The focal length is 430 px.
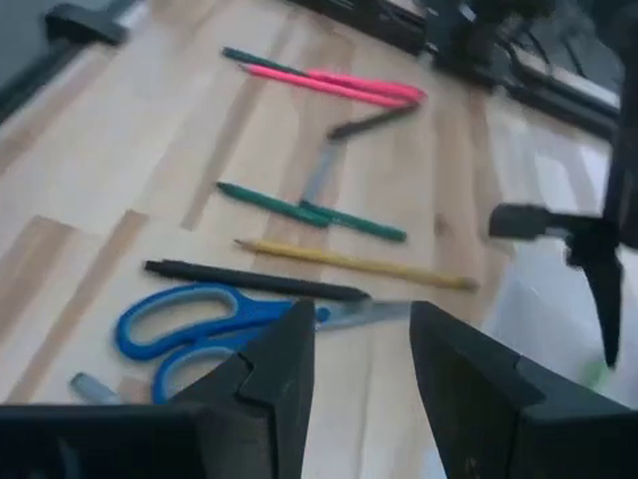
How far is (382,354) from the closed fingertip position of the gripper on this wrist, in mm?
179

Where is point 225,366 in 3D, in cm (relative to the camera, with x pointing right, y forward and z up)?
(-1.5, 7.0, -2.1)

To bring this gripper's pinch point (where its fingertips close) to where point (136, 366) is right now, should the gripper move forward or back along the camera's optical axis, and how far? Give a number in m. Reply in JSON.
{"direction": "forward", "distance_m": 0.115}

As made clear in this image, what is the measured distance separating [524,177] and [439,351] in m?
0.44

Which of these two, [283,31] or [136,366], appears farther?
[283,31]

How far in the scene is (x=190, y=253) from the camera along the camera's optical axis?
10.83 inches

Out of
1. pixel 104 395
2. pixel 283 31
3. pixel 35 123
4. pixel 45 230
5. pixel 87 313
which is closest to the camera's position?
pixel 104 395

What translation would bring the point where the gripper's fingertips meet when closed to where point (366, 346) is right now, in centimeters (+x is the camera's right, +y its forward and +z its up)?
(1.9, 16.8, -5.0)

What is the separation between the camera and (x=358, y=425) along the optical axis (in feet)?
0.80

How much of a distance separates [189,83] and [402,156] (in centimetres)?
20.3

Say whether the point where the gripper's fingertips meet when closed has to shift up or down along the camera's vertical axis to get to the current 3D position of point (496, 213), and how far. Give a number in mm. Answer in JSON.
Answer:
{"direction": "up", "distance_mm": 36}

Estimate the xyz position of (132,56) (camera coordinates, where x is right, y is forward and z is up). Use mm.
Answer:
(-160, 370, 157)

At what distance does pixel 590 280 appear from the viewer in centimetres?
26.3

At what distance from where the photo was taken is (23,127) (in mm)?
290

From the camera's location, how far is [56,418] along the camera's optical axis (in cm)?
3.5

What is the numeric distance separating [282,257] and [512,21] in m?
0.45

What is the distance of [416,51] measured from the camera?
54.7cm

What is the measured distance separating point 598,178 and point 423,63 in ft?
0.85

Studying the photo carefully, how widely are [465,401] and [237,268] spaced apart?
8.69 inches

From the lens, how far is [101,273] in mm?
248

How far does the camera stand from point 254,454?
0.164 feet

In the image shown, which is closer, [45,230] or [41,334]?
[41,334]

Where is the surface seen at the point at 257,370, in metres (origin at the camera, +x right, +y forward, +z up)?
(-0.010, 0.068, -0.021)

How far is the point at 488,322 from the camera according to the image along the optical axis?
31.9cm

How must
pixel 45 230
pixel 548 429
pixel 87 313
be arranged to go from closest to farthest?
pixel 548 429, pixel 87 313, pixel 45 230

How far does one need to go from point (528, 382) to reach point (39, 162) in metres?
0.31
